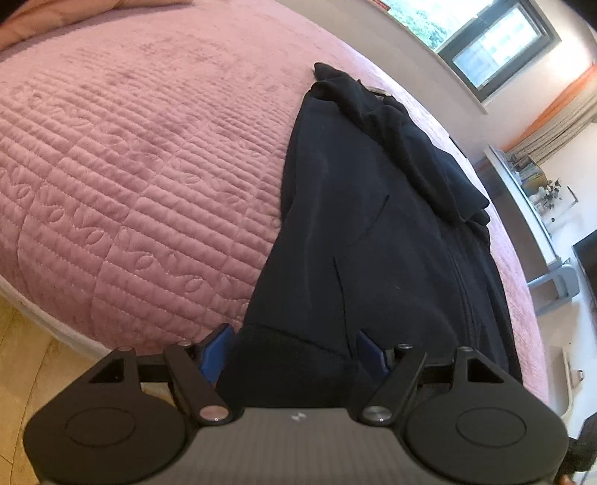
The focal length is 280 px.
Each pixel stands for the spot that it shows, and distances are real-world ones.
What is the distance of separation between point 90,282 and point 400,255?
0.241 m

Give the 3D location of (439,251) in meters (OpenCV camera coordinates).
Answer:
(0.171, -0.012, 0.301)

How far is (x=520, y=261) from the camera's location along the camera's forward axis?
176.5 centimetres

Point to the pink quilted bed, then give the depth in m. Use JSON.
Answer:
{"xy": [131, 187], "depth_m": 0.143}

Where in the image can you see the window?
[496,49]

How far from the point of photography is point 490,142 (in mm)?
1985

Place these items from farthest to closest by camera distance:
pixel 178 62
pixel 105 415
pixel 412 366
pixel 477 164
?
pixel 477 164 → pixel 178 62 → pixel 412 366 → pixel 105 415

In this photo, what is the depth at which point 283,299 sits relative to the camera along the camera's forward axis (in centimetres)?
15.8

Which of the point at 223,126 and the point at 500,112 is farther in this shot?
the point at 500,112

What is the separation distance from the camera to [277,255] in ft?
0.585

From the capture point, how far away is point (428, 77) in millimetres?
1753

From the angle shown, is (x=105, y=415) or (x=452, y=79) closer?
(x=105, y=415)

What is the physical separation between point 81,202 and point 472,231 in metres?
0.579

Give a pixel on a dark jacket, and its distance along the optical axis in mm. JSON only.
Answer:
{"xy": [373, 243], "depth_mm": 233}

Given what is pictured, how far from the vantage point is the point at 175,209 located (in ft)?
0.506

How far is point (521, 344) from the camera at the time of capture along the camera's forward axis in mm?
433

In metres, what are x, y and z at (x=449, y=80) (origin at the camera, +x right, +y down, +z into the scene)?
(1.308, -1.539, 1.721)

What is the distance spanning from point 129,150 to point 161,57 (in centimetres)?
17.8

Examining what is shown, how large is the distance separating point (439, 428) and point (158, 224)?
0.159 meters

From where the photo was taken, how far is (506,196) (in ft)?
7.011
